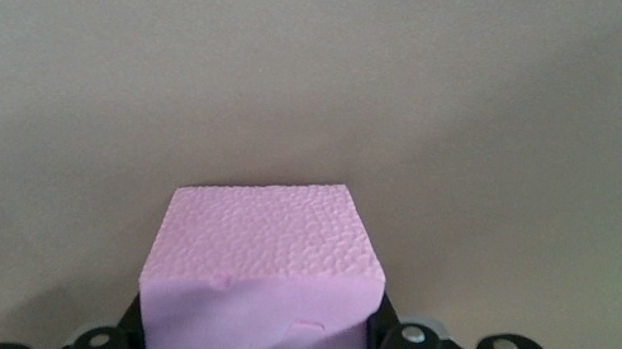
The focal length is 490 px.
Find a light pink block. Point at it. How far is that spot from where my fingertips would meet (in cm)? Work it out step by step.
Where the fingertips would meet: at (265, 285), depth ≈ 16.4 cm
Light pink block: at (262, 278), depth ≈ 11.6 cm
Ahead = object depth - fingertip depth = 11.6 - 16.4 = -4.8 cm
Right of the fingertips ≈ 0.2 cm
Down from the fingertips ≈ -1.9 cm
Straight-line distance = sqrt(ahead^2 + right^2 + down^2) = sqrt((-4.8)^2 + 0.2^2 + (-1.9)^2) = 5.2 cm
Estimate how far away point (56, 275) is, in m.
0.168
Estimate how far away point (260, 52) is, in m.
0.159
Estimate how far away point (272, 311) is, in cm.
11.8
